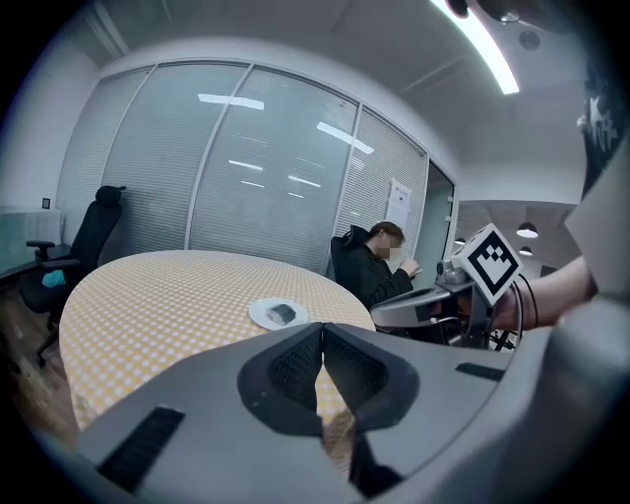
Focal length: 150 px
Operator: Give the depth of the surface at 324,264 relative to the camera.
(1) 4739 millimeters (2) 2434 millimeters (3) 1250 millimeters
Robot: 3
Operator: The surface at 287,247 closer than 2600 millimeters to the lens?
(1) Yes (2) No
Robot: 1
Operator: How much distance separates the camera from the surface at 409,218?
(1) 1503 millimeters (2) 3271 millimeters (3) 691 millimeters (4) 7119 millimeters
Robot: 1
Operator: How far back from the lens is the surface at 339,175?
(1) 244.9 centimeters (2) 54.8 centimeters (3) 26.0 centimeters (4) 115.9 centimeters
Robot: 4
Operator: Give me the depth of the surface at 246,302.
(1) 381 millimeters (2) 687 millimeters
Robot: 1
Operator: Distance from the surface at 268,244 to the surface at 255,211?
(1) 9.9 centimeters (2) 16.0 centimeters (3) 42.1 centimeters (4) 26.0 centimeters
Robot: 4
